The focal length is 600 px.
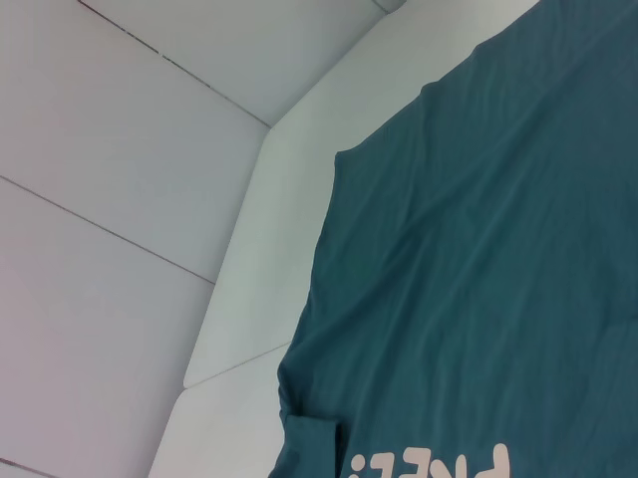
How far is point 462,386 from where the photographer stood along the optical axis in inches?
17.60

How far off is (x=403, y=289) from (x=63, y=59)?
818 mm

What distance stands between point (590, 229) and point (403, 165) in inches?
11.88

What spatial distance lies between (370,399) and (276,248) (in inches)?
16.77

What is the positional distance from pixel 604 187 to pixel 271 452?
42.2 centimetres

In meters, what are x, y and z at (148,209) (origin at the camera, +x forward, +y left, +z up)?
(1.082, 0.316, 0.058)

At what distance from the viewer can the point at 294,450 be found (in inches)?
22.82

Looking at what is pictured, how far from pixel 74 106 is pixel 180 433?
0.590m

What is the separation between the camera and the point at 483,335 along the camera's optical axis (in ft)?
1.490

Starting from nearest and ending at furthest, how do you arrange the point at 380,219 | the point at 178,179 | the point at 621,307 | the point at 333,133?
1. the point at 621,307
2. the point at 380,219
3. the point at 333,133
4. the point at 178,179

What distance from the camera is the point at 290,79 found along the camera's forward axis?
3.852ft

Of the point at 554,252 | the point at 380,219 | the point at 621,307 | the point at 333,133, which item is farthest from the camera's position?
the point at 333,133

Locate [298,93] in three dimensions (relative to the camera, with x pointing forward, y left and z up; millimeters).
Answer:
(1199, 52, 295)

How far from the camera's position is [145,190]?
109.0 cm

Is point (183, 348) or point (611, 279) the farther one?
point (183, 348)

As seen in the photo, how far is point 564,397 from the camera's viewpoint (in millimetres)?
370

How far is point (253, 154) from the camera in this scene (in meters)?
1.250

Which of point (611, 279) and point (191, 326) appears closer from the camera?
point (611, 279)

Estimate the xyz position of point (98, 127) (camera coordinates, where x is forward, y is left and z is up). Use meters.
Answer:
(1.073, 0.399, 0.201)

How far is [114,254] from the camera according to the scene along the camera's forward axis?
3.360 feet

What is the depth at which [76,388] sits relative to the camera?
36.43 inches

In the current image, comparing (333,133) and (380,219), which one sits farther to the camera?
(333,133)

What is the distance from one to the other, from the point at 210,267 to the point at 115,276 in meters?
0.174
